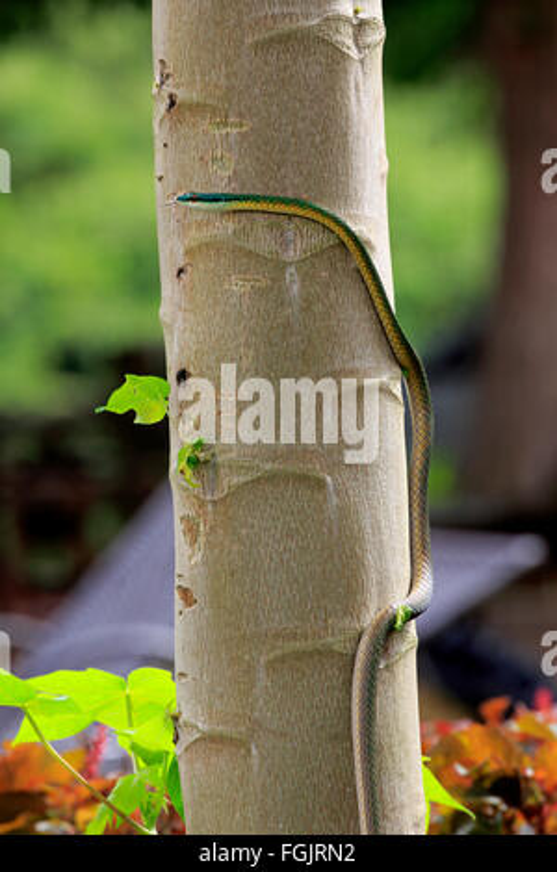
**Range to the stem @ (x=84, y=780) in centimetres? A rough figure will do.**
Approximately 107 centimeters.

**Distance from the green leaf @ (x=77, y=704) to the stem @ (x=84, y=780) in centimetres? A rough figure will do.**
Around 5 centimeters, point to point.

**Distance of the green leaf @ (x=77, y=704) from the lens in centimetres? A rough figure will do.**
105 centimeters from the camera.

